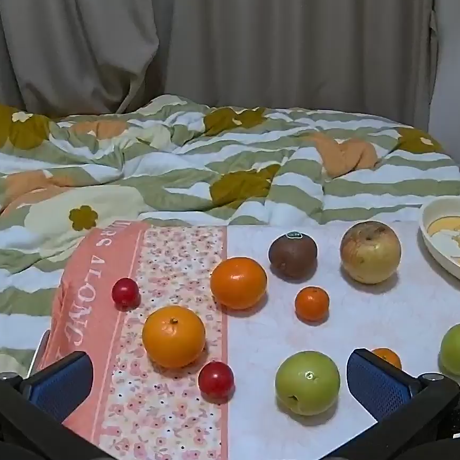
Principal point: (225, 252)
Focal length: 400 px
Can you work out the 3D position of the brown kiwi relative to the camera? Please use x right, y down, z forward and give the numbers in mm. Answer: (81, -11, 438)
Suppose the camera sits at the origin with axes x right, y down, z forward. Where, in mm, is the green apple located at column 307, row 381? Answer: (69, 92, 300)
